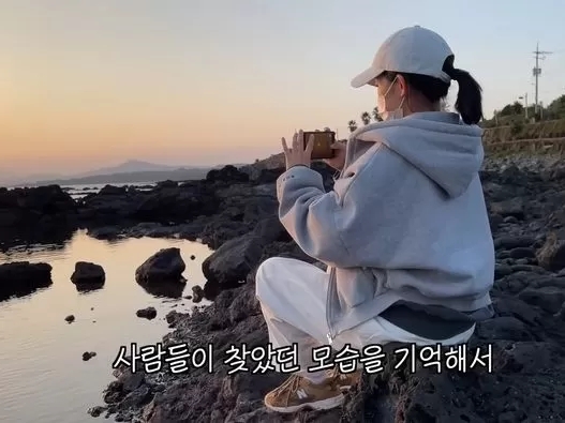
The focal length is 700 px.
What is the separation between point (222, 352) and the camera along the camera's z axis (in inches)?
232

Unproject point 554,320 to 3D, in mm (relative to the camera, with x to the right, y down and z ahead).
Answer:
(2282, 916, 5795)

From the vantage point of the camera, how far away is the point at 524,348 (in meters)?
3.75

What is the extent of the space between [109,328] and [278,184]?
708 cm

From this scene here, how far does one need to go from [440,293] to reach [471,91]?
0.81 metres

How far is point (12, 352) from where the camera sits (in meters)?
8.54

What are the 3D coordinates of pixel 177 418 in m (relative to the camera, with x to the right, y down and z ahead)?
(-0.73, 1.43, 4.87)

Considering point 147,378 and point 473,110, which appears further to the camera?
point 147,378

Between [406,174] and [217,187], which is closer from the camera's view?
[406,174]

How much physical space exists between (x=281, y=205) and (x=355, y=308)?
20.2 inches

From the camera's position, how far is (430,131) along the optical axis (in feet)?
8.60

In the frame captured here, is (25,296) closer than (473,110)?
No

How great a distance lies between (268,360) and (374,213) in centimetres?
118

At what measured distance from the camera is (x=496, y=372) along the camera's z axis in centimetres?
319

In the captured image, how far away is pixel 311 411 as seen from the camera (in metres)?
3.14

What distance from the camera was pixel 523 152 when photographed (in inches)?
1693

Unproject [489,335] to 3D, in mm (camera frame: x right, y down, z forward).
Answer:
(1318, 792, 4414)

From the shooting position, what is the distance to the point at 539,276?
326 inches

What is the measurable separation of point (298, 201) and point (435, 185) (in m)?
0.53

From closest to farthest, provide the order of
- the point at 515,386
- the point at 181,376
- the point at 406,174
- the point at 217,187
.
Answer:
the point at 406,174
the point at 515,386
the point at 181,376
the point at 217,187

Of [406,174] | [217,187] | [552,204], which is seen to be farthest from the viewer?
[217,187]

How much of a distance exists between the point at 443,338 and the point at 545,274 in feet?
21.9

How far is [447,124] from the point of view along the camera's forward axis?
2.65m
